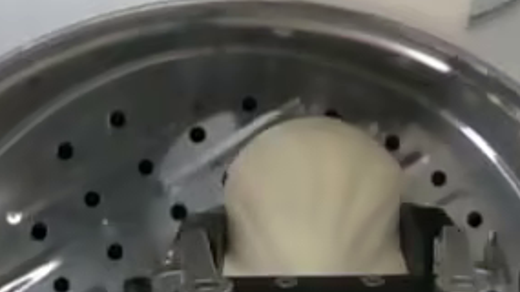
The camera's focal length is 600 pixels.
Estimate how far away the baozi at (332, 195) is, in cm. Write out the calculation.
Real size ≈ 6.8 cm
Edges: (225, 198), (402, 194)
Size in pixels = √((402 − 225)² + (198 − 194)²) = 177 px
Distance = focal length × real size / size in pixels = 600 × 6.8 / 177 = 23.1 cm
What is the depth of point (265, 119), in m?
0.27
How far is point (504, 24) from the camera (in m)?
0.41
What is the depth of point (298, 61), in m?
0.25
